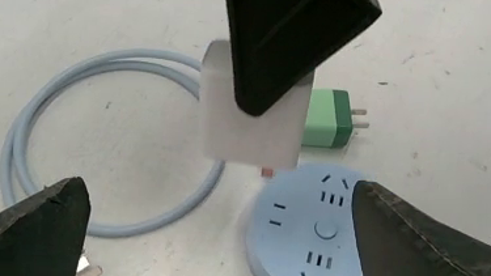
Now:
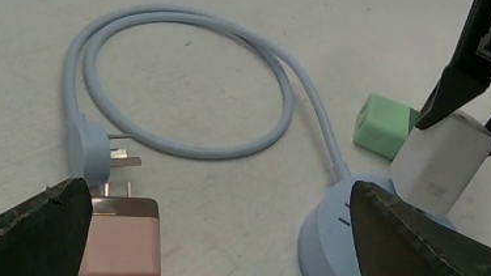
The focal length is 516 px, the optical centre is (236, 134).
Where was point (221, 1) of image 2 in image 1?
[125, 37]
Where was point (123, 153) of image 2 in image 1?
[85, 261]
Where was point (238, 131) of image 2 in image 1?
[182, 182]
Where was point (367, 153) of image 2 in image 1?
[307, 149]
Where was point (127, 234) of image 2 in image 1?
out of view
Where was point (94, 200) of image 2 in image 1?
out of view
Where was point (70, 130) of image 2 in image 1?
hidden
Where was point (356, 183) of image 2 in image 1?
on the gripper
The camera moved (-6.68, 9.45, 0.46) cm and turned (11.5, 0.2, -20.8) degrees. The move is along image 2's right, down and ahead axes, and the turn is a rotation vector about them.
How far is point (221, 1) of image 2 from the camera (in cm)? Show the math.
Match in image 1: (125, 37)
Lens distortion: small
With the camera's turn undone = (125, 37) rotated by (-11.5, -0.2, 20.8) degrees = (148, 107)
Shift in y = 107 − 1 = 106 px
Pixels from centre = 107 − 134 = -27 px
Depth = (focal length × move down − pixels from centre × move ahead) ÷ shift = (516 × 9.45 − (-27) × 0.46) ÷ 106 = (4876.2 − (-12.42)) ÷ 106 = 4888.62 ÷ 106 = 46.1 cm
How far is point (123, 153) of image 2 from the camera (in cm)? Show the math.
Match in image 1: (85, 261)
Lens distortion: small
With the camera's turn undone = (85, 261) rotated by (-11.5, -0.2, 20.8) degrees = (17, 307)
Shift in y = 307 − 153 = 154 px
Pixels from centre = 307 − 134 = 173 px
Depth = (focal length × move down − pixels from centre × move ahead) ÷ shift = (516 × 9.45 − 173 × 0.46) ÷ 154 = (4876.2 − 79.58) ÷ 154 = 4796.62 ÷ 154 = 31.1 cm
